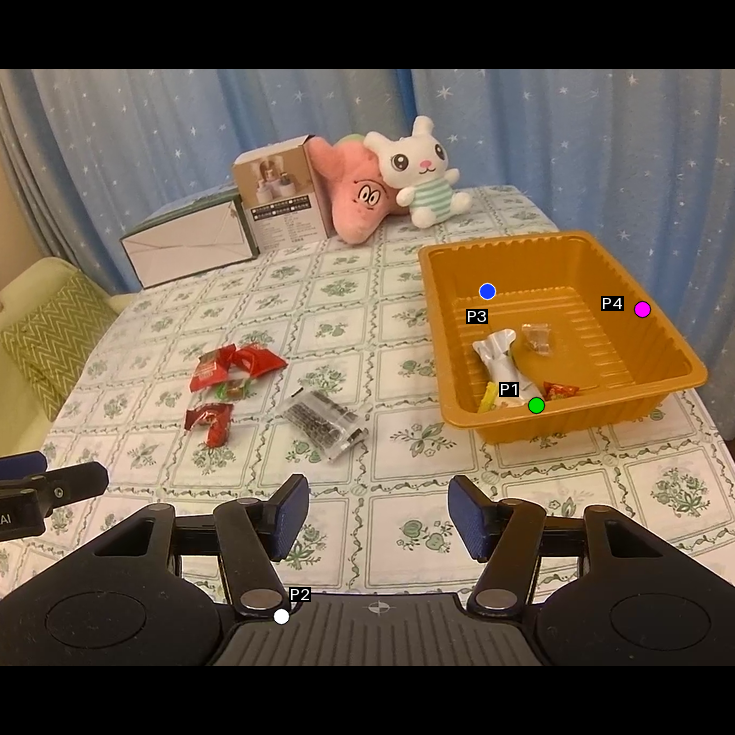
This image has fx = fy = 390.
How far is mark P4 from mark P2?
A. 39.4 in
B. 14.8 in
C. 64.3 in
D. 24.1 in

B

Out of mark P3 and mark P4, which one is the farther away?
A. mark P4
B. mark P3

B

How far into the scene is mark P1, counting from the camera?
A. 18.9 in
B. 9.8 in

B

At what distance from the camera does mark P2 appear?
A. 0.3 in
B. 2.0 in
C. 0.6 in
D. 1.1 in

B

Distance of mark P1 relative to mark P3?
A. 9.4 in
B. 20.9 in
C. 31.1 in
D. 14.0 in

A

